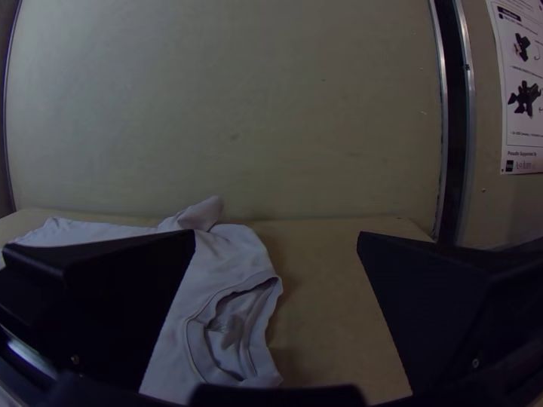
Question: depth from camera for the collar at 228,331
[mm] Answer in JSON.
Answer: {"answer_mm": 229}

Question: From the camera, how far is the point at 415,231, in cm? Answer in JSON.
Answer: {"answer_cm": 45.7}

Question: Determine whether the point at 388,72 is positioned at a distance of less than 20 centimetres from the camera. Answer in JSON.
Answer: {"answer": false}

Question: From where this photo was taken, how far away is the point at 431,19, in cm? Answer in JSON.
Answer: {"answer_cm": 42.4}

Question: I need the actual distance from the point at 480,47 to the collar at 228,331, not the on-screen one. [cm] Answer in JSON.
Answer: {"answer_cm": 79.2}

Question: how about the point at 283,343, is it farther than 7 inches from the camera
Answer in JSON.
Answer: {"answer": true}

